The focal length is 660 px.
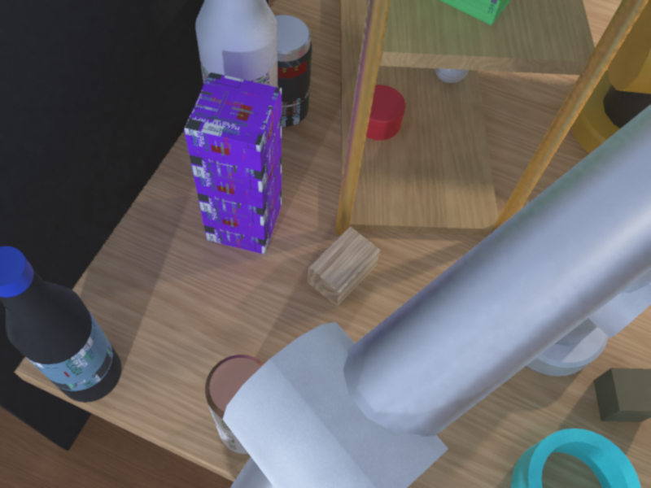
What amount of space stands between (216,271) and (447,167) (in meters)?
0.29

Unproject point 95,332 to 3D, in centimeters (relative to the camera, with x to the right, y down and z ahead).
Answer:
(-19.3, 7.4, 55.2)

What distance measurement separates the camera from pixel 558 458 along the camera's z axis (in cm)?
62.7

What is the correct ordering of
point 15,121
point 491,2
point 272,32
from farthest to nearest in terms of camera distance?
point 15,121, point 272,32, point 491,2

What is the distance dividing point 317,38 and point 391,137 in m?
0.19

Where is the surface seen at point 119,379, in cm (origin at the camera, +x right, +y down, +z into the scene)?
(-20.0, 13.1, 63.8)

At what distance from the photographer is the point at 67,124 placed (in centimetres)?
83.3

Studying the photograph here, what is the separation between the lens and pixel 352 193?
65.3 centimetres

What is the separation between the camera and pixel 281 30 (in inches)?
27.56

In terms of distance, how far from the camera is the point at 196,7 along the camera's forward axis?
103.3cm

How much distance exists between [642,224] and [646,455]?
0.45 metres

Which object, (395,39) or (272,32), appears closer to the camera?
(395,39)

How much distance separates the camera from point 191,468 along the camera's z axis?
1.25 meters

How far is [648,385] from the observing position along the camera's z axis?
24.57 inches

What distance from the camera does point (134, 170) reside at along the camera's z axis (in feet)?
3.45

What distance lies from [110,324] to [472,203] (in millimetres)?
411

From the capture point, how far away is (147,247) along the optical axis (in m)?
0.71

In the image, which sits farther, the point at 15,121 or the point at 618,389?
the point at 15,121

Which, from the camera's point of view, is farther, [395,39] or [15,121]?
[15,121]

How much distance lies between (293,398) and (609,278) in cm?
15.1

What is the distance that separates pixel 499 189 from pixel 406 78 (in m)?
0.18

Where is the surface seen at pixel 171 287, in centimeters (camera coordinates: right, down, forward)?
(-16.1, 4.6, 68.7)

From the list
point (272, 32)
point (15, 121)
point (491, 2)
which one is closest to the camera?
point (491, 2)
